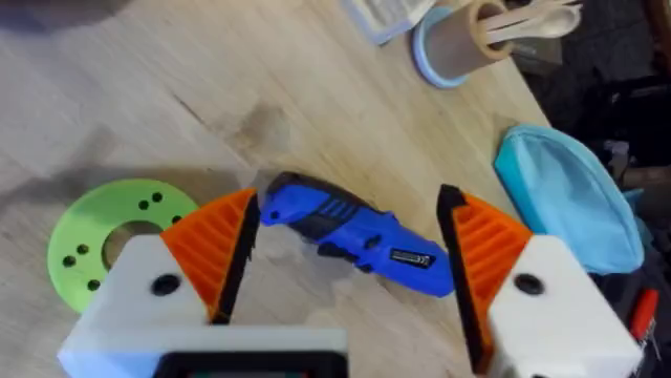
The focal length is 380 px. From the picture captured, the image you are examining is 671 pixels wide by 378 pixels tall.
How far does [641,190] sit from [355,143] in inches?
80.92

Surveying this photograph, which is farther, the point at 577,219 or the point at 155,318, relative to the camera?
the point at 577,219

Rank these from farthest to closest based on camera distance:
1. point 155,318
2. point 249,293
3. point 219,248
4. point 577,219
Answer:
point 577,219, point 249,293, point 219,248, point 155,318

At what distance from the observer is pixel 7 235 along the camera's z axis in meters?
0.217

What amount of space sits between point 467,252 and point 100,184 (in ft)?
0.730

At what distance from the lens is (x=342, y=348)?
0.309ft

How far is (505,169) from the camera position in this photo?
0.434 m

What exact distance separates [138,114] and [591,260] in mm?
502

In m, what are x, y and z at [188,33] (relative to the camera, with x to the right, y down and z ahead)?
(-0.106, -0.105, 0.267)

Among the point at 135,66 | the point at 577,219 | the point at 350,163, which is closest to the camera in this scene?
the point at 135,66

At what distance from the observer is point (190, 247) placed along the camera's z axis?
0.138 metres

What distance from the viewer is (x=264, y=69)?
0.297m

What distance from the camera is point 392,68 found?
1.197 ft

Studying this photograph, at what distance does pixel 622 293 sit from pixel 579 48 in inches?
80.42

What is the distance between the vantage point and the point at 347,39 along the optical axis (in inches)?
13.29

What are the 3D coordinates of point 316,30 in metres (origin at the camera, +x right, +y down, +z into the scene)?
(-0.020, -0.128, 0.321)

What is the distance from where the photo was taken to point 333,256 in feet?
0.995

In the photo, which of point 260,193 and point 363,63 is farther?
point 363,63

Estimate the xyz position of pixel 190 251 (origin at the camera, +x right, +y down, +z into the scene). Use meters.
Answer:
(-0.053, 0.024, 0.136)

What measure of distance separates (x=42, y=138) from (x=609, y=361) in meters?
0.284

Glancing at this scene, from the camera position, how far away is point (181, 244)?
0.139m

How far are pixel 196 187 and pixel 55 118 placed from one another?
9.1 cm

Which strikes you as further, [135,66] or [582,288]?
[135,66]
